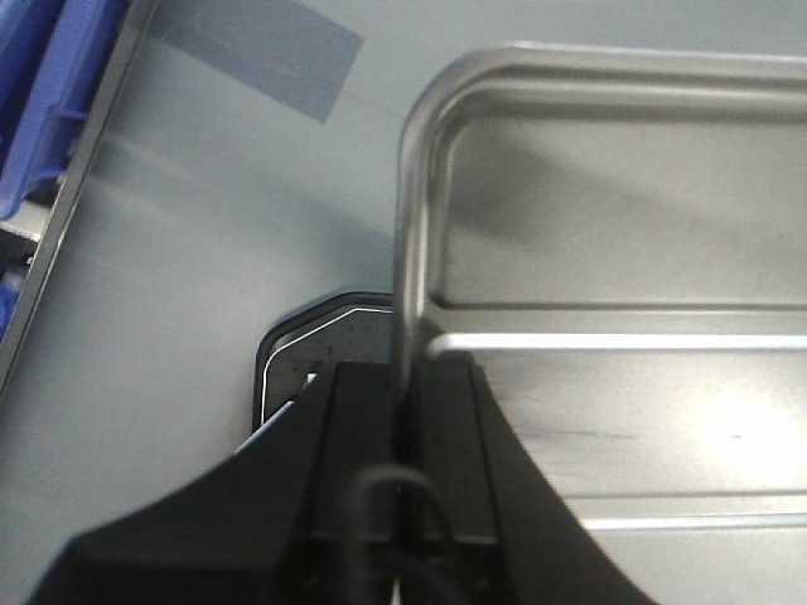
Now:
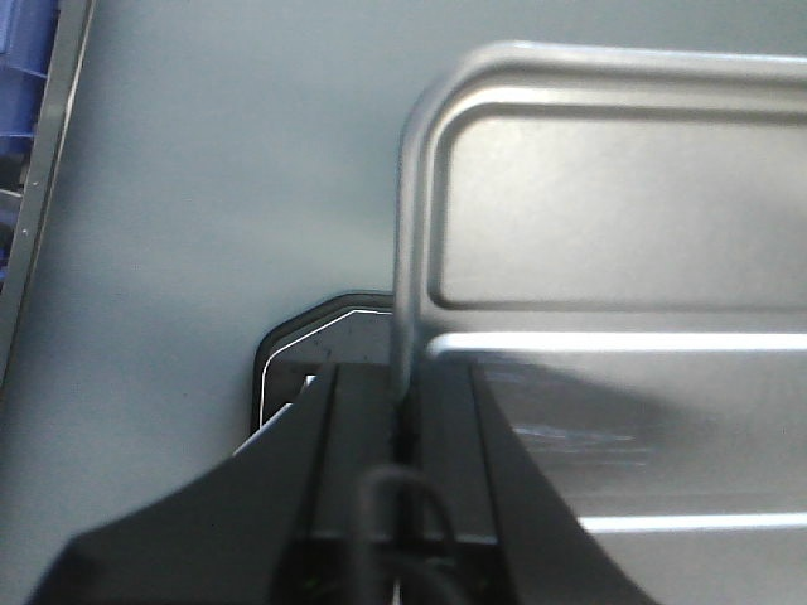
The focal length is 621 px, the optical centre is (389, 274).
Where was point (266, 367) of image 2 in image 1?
[267, 365]
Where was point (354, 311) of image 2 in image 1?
[355, 310]
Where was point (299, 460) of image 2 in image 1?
on the gripper
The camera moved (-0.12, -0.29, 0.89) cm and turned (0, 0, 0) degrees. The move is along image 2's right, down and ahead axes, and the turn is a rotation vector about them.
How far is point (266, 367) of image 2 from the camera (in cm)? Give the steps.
Match in image 1: (267, 365)
Lens distortion: small
Without the rotation = (267, 365) rotated by (0, 0, 0) degrees = (267, 365)
Parallax in y = 365 - 367 = -2 px, too small to triangulate
Depth ~ 86.9 cm
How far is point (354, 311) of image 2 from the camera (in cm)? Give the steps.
Match in image 1: (355, 310)
Lens distortion: small
Without the rotation = (355, 310) rotated by (0, 0, 0) degrees = (355, 310)
Parallax in x = 355 - 354 = 1 px, too small to triangulate
Depth ~ 93.2 cm
